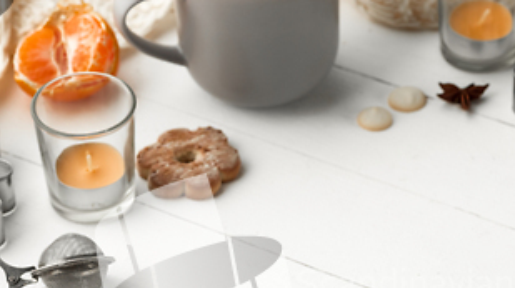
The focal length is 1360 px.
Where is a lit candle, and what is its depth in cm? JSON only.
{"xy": [90, 165], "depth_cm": 70.7}
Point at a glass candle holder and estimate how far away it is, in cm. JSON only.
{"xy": [87, 144], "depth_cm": 70.4}
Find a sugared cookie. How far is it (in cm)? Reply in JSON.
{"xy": [189, 163], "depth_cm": 73.2}
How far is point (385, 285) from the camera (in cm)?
68.8
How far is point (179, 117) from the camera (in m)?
0.777
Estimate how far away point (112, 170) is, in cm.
71.0
